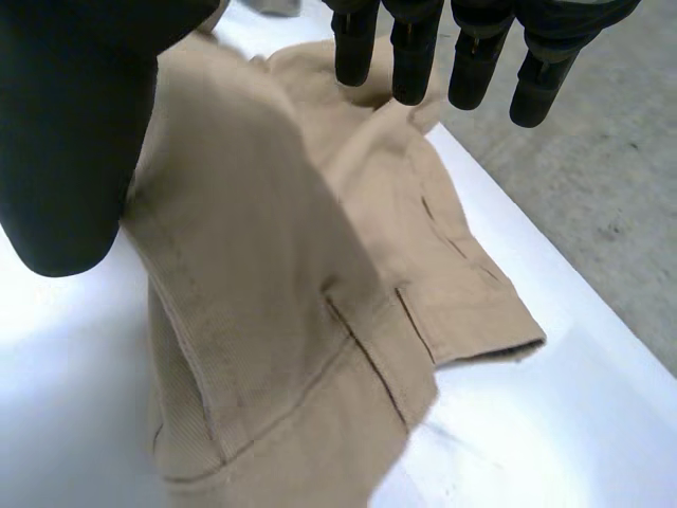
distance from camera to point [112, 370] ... 17.1 cm.
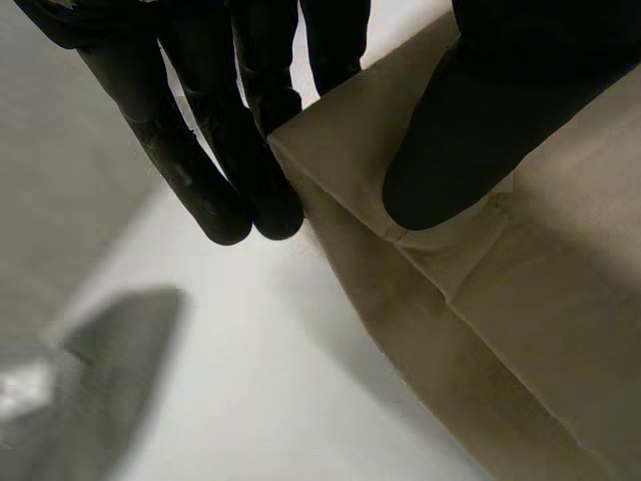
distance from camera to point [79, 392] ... 33.2 cm.
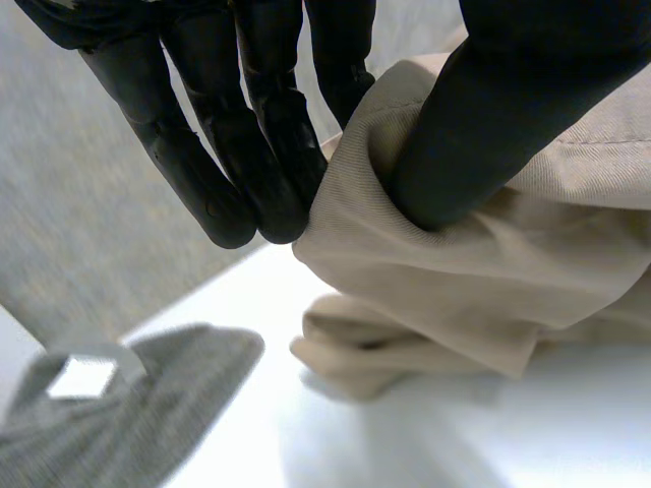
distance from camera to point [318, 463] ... 24.9 cm.
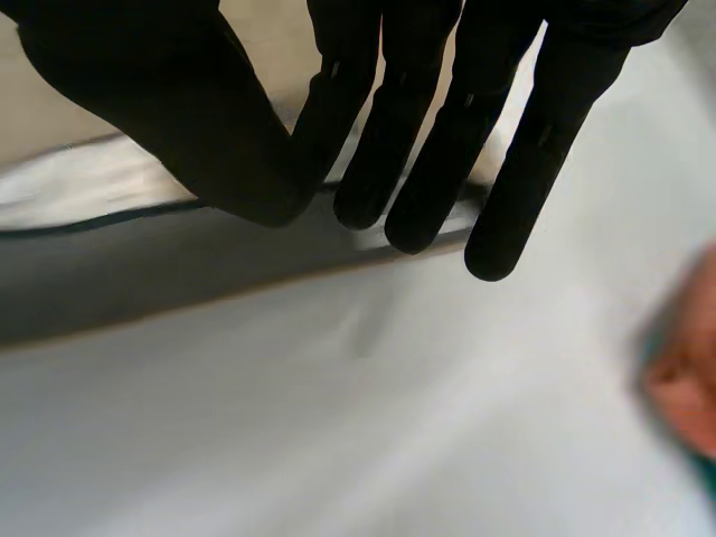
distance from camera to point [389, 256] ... 23.2 cm.
